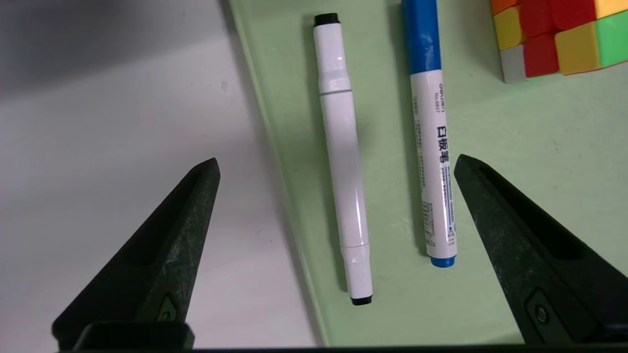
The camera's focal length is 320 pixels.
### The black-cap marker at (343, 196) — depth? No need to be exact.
0.17 m, roughly.

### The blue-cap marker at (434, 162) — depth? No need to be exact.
0.16 m, roughly.

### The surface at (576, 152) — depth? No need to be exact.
0.18 m, roughly.

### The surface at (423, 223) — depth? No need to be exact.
0.19 m, roughly.

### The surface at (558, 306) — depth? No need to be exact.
0.07 m, roughly.

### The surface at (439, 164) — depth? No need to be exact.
0.16 m, roughly.

